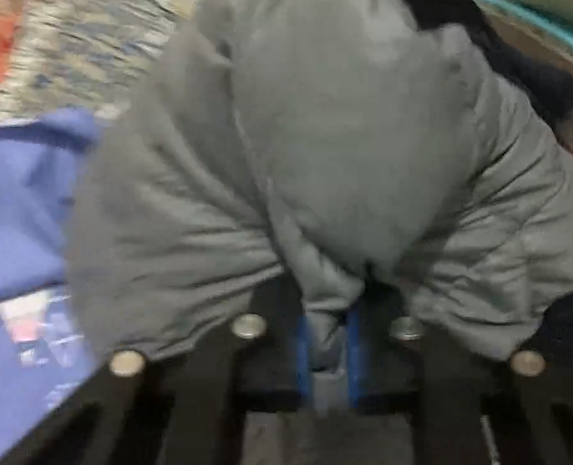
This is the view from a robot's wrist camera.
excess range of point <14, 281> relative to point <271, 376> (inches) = 12.1
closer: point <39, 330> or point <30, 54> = point <39, 330>
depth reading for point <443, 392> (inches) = 2.6
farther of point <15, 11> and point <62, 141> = point <15, 11>
